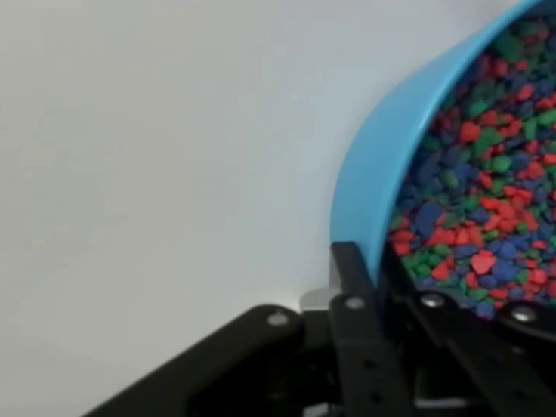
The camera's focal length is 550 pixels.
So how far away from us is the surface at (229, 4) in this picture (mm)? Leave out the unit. 181
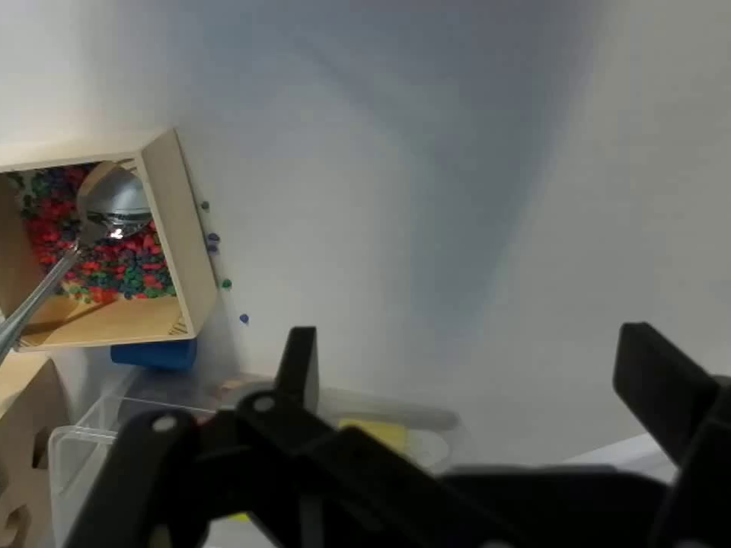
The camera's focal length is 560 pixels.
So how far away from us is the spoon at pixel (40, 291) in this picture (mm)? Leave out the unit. 374
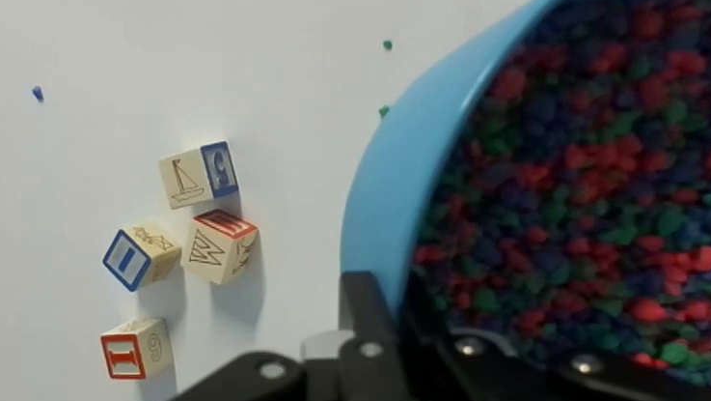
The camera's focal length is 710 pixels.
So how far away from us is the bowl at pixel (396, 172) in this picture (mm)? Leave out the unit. 169
